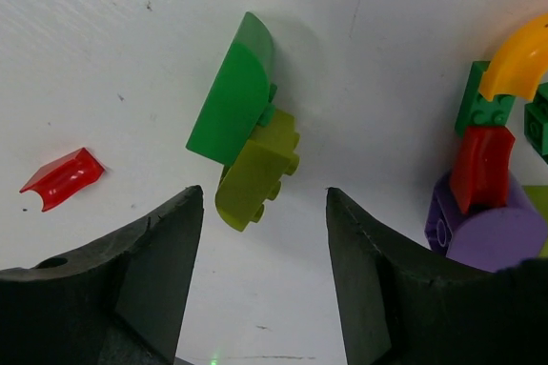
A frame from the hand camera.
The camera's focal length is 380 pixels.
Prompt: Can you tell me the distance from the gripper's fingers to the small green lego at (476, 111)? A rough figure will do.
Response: I'd put it at 4 in.

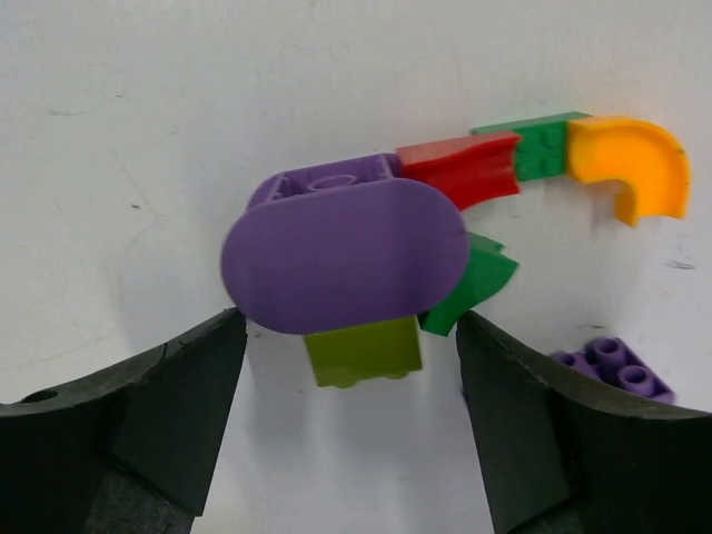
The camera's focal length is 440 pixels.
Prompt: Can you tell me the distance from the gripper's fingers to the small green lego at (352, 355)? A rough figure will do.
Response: I'd put it at 1 in.

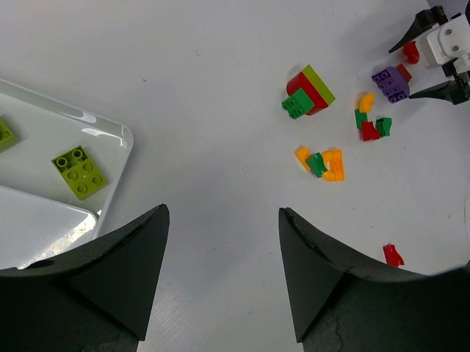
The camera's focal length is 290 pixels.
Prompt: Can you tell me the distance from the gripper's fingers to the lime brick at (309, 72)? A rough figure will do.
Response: I'd put it at 13 in.

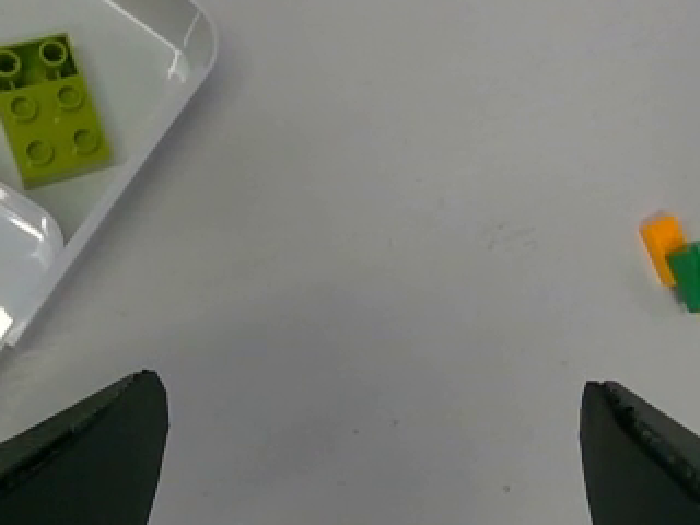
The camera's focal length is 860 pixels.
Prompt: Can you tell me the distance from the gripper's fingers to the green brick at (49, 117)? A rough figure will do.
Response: I'd put it at 8 in.

